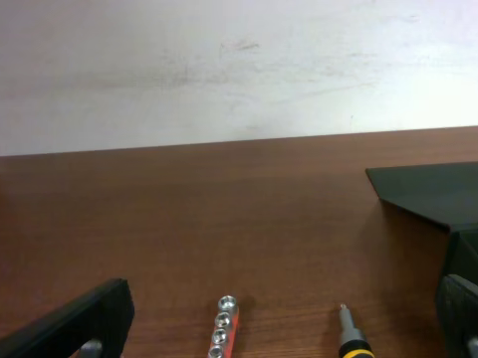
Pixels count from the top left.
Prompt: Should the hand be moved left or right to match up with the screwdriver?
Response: Right.

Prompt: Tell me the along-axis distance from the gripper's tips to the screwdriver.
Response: About 9.3 cm.

